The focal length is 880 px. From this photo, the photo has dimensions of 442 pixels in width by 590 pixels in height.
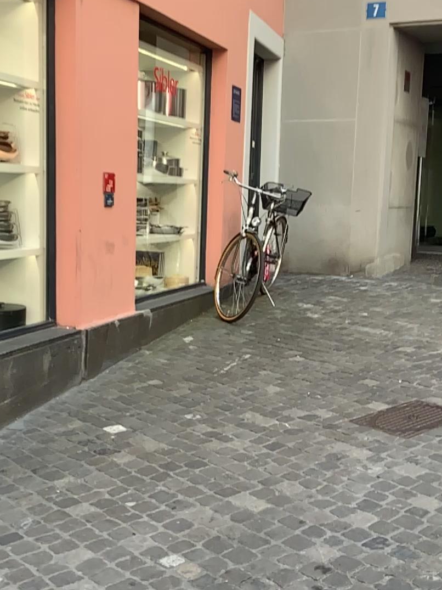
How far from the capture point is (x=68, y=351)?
4.77 meters

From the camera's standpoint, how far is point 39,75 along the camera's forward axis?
473cm

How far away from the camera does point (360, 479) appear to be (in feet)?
11.3

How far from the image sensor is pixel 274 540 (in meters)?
2.95

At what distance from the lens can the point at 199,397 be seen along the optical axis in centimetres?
464

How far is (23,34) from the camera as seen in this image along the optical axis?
4778mm

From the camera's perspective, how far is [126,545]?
9.66 feet

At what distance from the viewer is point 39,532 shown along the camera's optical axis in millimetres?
3049

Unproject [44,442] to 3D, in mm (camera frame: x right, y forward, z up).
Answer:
(-801, 3964, -666)

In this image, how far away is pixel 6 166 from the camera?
189 inches

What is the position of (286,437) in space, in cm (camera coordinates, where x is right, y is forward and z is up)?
(30, 397, -65)
